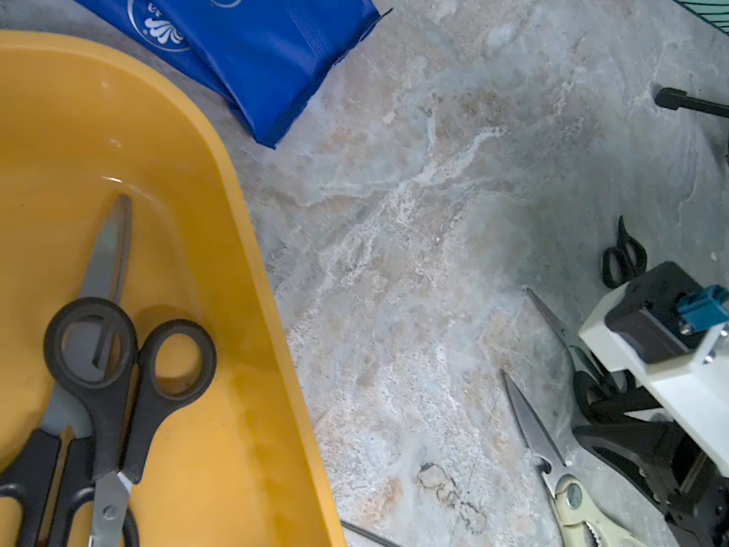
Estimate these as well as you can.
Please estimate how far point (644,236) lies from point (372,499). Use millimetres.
Roughly 319 mm in a straight line.
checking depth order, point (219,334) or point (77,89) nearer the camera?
The closer one is point (77,89).
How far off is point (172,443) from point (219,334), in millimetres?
It comes to 48 mm.
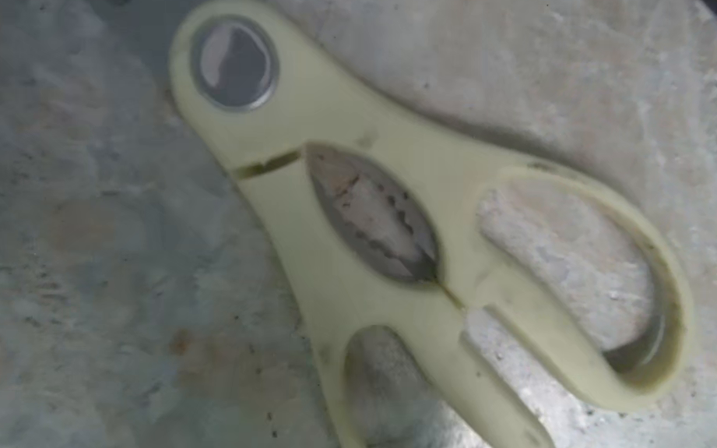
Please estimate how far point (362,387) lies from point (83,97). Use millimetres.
Roughly 80 mm in a straight line.
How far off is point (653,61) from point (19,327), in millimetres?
It comes to 147 mm.
